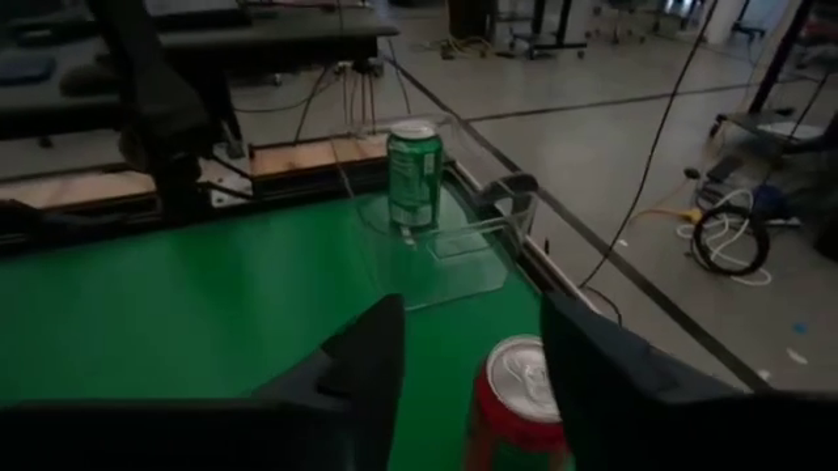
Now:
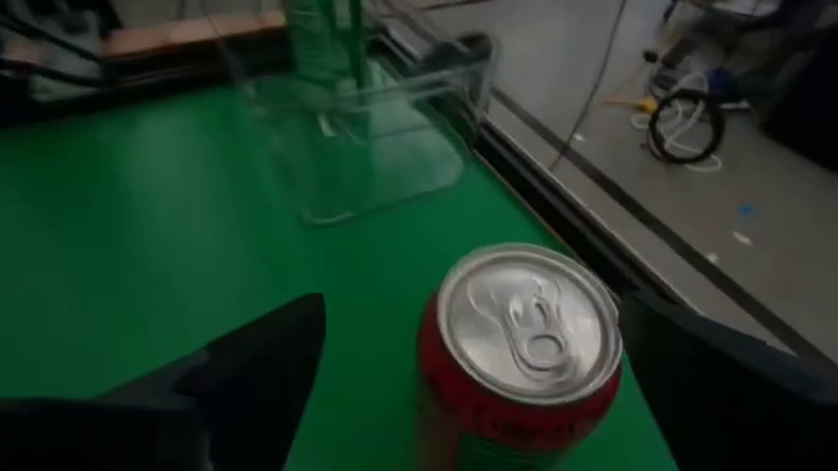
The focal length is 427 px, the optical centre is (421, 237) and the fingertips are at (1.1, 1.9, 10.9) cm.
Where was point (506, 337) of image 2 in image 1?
[522, 385]
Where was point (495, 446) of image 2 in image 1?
[514, 449]
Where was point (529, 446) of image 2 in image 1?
[532, 449]
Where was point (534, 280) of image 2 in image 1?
[541, 358]
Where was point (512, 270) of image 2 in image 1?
[528, 351]
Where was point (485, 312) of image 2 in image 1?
[512, 371]
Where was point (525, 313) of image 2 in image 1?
[534, 374]
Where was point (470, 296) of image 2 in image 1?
[505, 362]
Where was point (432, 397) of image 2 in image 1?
[480, 422]
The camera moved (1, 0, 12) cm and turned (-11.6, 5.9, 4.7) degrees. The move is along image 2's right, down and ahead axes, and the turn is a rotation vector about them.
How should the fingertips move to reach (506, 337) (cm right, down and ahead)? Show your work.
Match in image 1: (522, 385)
Lens distortion: small
Corrected for the turn = (522, 385) rotated by (11.6, -5.9, -4.7) degrees = (481, 285)
Parallax in y = 285 − 337 = -52 px
Pixels from centre = 285 − 237 = 48 px
Depth = (focal length × move down − pixels from centre × move ahead) / parallax = (427 × 0 − 48 × 12) / (-52) = (0 − 576) / (-52) = -576 / (-52) = 11.1 cm
Right of the camera = (x − centre x) × depth / focal length = (506 − 421) × 11.1 / 427 = 2.2 cm
Down from the camera = (y − centre y) × depth / focal length = (337 − 237) × 11.1 / 427 = 2.6 cm
From the fingertips = (right, down, depth) − fingertips = (2.2, 2.6, 11.1) − (1.1, 1.9, 10.9) = (1.1, 0.7, 0.2) cm
Between the fingers? yes
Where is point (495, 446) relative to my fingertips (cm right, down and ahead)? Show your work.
Match in image 1: (514, 449)
Lens distortion: small
Corrected for the turn = (514, 449) rotated by (11.6, -5.9, -4.7) degrees = (476, 342)
Parallax in y = 342 − 446 = -104 px
Pixels from centre = 342 − 237 = 105 px
Depth = (focal length × move down − pixels from centre × move ahead) / parallax = (427 × 0 − 105 × 12) / (-104) = (0 − 1260) / (-104) = -1260 / (-104) = 12.1 cm
Right of the camera = (x − centre x) × depth / focal length = (495 − 421) × 12.1 / 427 = 2.1 cm
Down from the camera = (y − centre y) × depth / focal length = (446 − 237) × 12.1 / 427 = 5.9 cm
From the fingertips = (right, down, depth) − fingertips = (2.1, 5.9, 12.1) − (1.1, 1.9, 10.9) = (1.0, 4.0, 1.2) cm
Between the fingers? no
